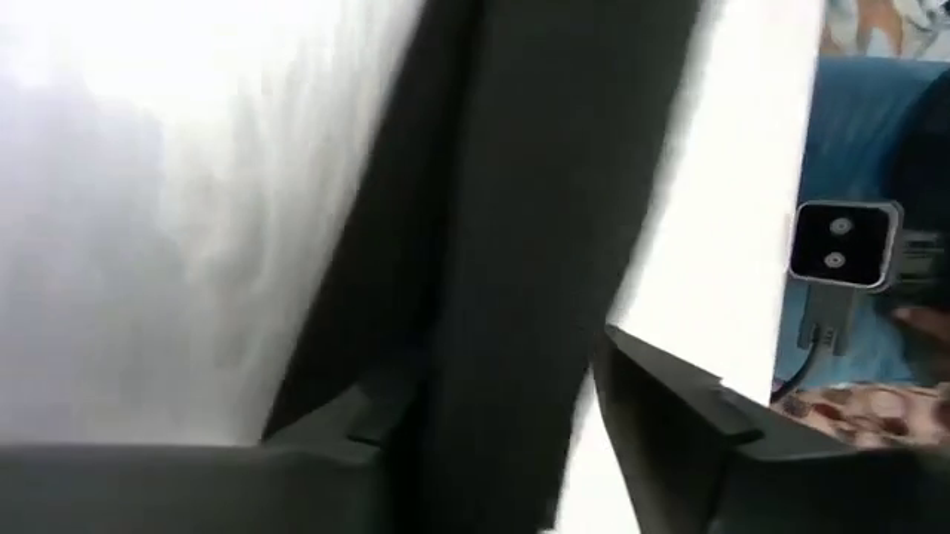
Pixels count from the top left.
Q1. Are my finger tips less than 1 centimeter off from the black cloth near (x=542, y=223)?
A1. No.

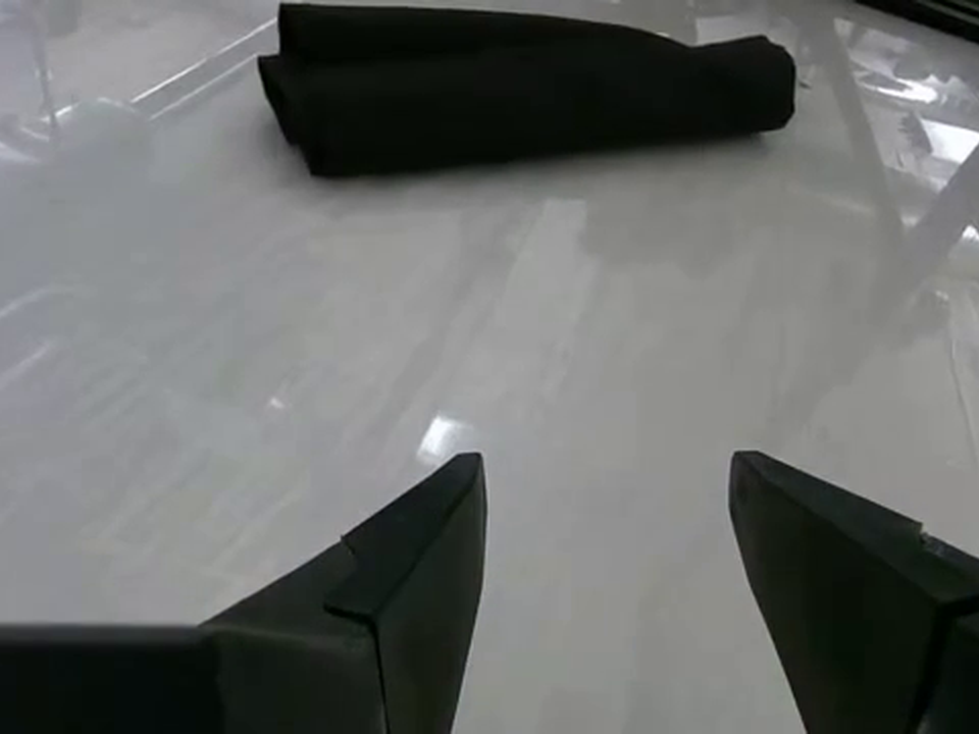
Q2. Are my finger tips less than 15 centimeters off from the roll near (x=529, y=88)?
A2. No.

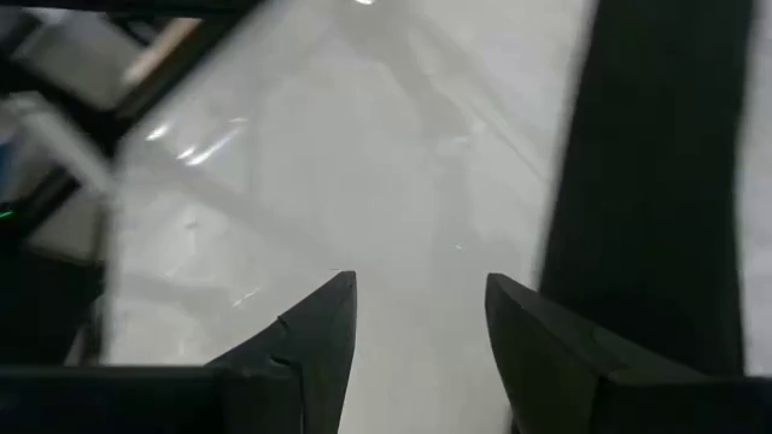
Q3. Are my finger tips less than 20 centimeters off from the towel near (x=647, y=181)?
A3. Yes.

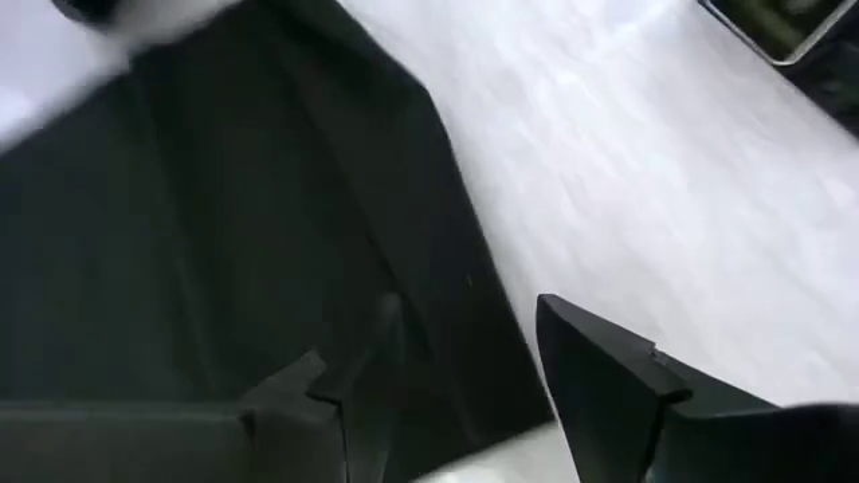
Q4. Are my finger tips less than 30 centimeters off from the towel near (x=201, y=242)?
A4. Yes.

